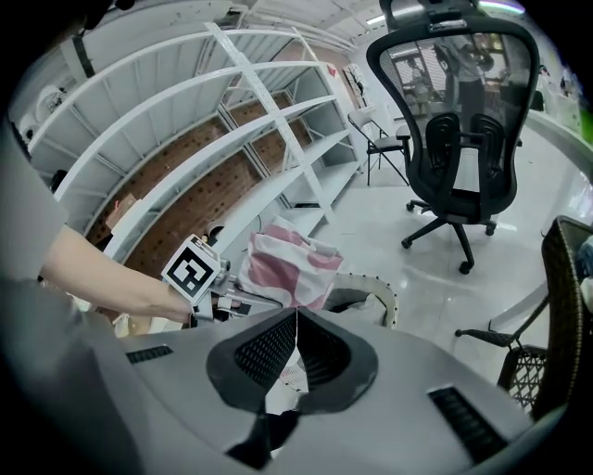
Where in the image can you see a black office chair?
(459,121)

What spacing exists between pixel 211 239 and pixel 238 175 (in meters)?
0.830

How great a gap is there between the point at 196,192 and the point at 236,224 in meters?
0.680

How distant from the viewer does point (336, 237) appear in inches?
44.67

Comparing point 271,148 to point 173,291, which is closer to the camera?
point 173,291

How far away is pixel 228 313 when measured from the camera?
8.10 inches

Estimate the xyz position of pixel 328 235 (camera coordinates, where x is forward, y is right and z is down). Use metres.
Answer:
(1.209, 0.272, -0.027)

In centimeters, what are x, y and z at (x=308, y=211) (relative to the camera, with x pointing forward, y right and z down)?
(134.7, 10.4, -26.6)

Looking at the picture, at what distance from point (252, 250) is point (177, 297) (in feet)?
0.436

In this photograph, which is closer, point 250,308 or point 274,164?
point 250,308

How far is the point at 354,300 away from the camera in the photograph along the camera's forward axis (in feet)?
1.917

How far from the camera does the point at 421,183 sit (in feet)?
1.508

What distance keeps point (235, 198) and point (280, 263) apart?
1.335 meters

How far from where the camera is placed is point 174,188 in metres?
0.634

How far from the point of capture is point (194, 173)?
68.0 cm

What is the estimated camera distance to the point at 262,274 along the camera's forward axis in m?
0.209

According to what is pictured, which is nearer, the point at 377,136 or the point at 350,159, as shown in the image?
the point at 350,159

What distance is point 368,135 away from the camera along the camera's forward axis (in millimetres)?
1905
